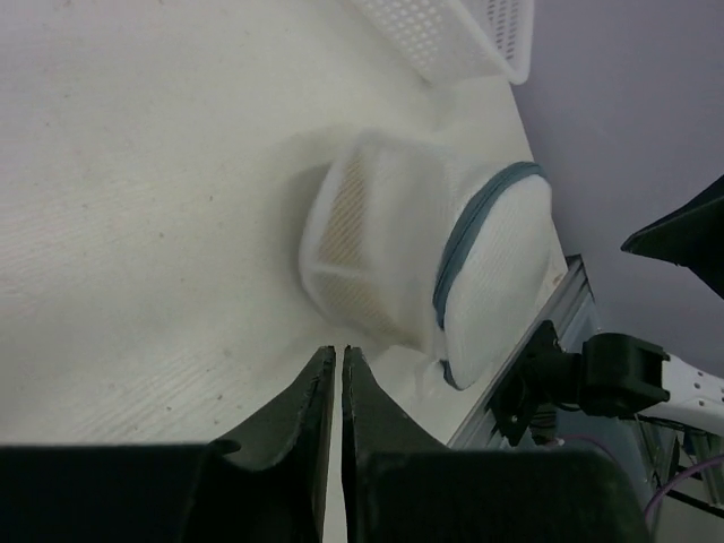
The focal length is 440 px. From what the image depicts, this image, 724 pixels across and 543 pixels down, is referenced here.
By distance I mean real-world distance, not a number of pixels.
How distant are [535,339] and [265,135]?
0.45 meters

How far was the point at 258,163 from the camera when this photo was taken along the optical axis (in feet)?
1.09

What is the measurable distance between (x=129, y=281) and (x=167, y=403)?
77mm

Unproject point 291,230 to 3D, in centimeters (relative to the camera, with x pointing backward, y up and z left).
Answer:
(-34.8, 3.5, 6.2)

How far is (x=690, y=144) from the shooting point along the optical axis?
61.6cm

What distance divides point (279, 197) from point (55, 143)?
0.480 ft

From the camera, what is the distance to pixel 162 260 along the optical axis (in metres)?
0.27

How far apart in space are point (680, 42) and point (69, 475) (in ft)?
2.52

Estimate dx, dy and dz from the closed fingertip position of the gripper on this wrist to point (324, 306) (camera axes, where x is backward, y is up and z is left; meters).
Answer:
(-0.181, 0.001, 0.026)

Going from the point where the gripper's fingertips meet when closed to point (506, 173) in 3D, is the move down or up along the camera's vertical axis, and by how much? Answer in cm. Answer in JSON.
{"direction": "up", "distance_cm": 8.6}

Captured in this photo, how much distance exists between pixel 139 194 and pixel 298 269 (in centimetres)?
12.4

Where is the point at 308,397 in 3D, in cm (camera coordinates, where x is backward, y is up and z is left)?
(-9.5, -2.6, 1.3)

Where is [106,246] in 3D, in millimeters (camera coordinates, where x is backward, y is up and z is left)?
(-253, 17, 152)

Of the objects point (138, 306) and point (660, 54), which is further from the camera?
point (660, 54)

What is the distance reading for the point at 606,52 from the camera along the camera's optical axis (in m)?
0.63

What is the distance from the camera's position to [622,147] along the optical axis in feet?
2.19

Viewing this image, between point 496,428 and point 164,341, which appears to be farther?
point 496,428

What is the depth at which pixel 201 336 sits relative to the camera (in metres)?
0.29

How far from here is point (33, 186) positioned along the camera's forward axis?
0.23m

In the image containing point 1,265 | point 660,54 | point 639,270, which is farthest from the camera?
point 639,270

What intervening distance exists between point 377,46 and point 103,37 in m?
0.27

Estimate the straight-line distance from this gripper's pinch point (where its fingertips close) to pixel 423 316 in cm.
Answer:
12.5

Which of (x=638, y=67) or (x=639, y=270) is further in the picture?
(x=639, y=270)

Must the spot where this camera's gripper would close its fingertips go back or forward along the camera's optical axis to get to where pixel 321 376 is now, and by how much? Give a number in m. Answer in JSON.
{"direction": "back", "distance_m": 0.039}

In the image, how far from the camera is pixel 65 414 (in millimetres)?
229

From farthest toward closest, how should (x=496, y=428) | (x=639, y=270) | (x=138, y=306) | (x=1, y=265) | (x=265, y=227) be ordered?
(x=639, y=270), (x=496, y=428), (x=265, y=227), (x=138, y=306), (x=1, y=265)

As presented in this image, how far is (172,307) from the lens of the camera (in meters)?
0.28
